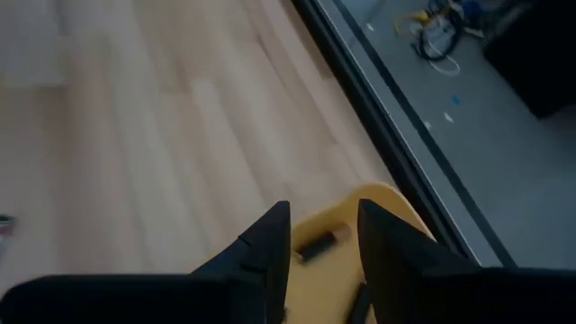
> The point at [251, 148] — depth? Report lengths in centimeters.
~26.1 centimeters
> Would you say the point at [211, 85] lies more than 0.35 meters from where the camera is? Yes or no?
No
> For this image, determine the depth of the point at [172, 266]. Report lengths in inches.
~8.0 inches
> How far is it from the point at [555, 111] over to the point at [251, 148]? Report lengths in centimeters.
~224.5 centimeters
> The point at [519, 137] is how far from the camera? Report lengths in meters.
~1.716 meters
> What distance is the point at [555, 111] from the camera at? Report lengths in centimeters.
~176.1 centimeters
